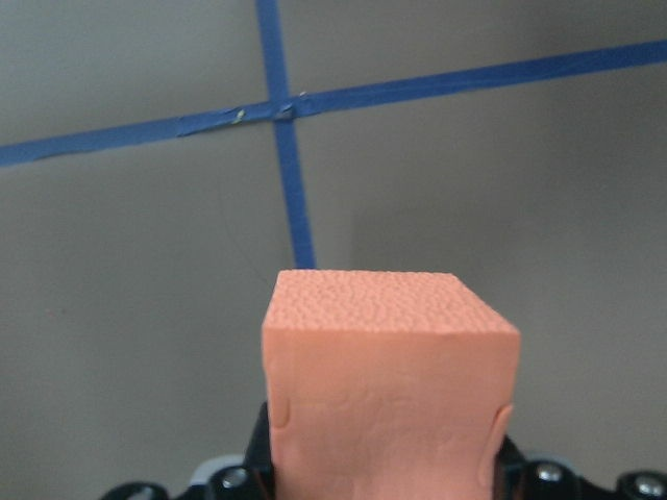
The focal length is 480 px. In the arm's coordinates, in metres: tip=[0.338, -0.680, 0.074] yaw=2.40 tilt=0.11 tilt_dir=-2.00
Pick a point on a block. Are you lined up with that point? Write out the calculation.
Block: at (390, 367)
Going straight down, the gripper lands at: (371, 425)
Error right in the image ≈ 0.004 m
Error up in the image ≈ 0.030 m
Image right, in the arm's axes = (cos(yaw), sin(yaw)) = (cos(2.40), sin(2.40)) = (-0.737, 0.675)
Image up, in the arm's axes = (-sin(yaw), cos(yaw)) = (-0.675, -0.737)
Move = error right × image right + error up × image up = 0.004 × (-0.737, 0.675) + 0.030 × (-0.675, -0.737) = (-0.023, -0.019) m
Goal = tip + move = (0.338, -0.680) + (-0.023, -0.019) = (0.315, -0.699) m
Distance to move = √((-0.023)² + (-0.019)²) = 0.030 m
Lined up (within 0.02 m)? 0.030 ≥ 0.02, so no
